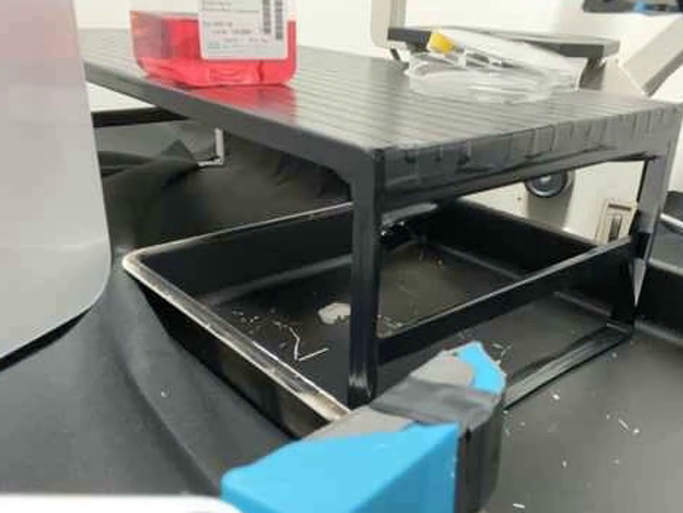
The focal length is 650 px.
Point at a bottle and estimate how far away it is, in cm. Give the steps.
Location: (211, 16)
Endpoints: (131, 13), (292, 13)
Span in pixels = 292 - 131 = 161 px
Physical span ≈ 8.6 cm
Distance from the camera = focal length · physical span / span in pixels = 650 · 8.6 / 161 = 34.7 cm
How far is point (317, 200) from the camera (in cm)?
63.8
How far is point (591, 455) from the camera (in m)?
0.314
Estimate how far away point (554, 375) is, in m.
0.368
